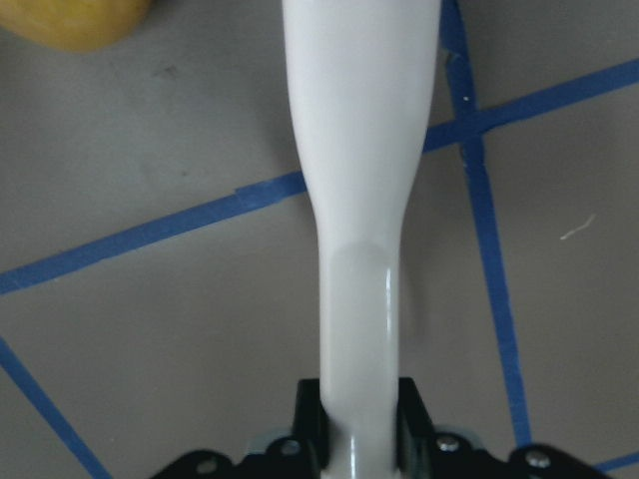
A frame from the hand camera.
<question>I need to know which is nearer the camera, the point at column 4, row 137 or the point at column 415, row 323.</question>
<answer>The point at column 4, row 137.</answer>
<question>Nearer to camera: the point at column 580, row 196, or the point at column 438, row 429?</question>
<answer>The point at column 438, row 429.</answer>
<question>Between the point at column 415, row 323 and the point at column 512, row 455, what's the distance?</question>
<answer>Roughly 0.126 meters.</answer>
<question>What's the distance to the point at column 258, row 236 from the camera position?</question>
<answer>Roughly 0.207 meters.</answer>
